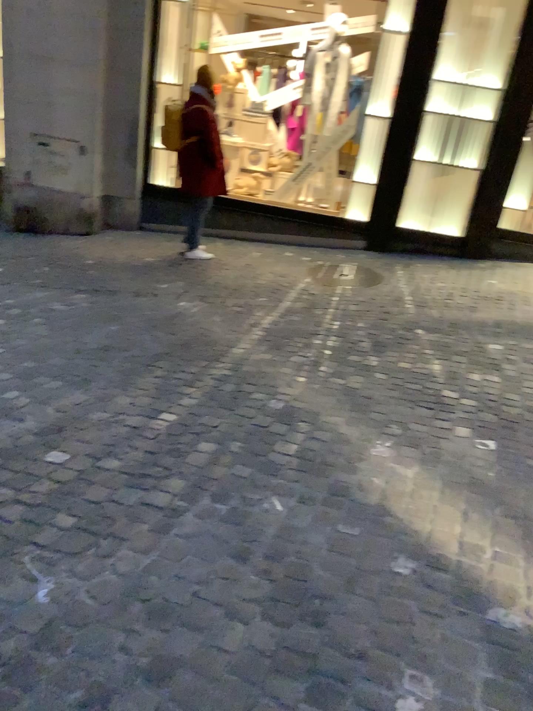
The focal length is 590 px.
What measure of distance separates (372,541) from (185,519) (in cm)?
65

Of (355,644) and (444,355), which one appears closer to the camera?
(355,644)

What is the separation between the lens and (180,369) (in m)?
3.38

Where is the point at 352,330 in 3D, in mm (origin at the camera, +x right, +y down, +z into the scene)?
(627, -124, 4227)

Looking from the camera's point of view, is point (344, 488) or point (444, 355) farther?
point (444, 355)

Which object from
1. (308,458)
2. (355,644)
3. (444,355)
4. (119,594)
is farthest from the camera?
(444,355)

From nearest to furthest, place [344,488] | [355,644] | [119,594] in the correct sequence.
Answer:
1. [355,644]
2. [119,594]
3. [344,488]

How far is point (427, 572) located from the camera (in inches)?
74.6

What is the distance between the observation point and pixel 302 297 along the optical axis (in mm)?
4980

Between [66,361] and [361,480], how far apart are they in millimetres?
1893

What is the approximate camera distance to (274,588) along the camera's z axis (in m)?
1.78

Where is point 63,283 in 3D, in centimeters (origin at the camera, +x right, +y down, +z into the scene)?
(-170, -54, 494)

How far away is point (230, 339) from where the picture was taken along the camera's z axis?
3914 mm

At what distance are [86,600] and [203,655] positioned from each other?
0.40 metres

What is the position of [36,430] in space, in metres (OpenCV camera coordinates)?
(-1.03, 0.37, 2.62)

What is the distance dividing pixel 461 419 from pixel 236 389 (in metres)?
1.18

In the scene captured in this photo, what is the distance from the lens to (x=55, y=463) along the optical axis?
2.37m

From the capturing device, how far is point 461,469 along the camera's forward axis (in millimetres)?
2518

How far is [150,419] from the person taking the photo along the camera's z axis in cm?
280

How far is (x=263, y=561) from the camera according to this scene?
1902 mm

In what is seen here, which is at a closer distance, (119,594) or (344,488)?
(119,594)

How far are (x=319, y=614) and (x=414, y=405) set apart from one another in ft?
5.21

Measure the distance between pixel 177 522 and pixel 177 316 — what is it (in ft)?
7.78
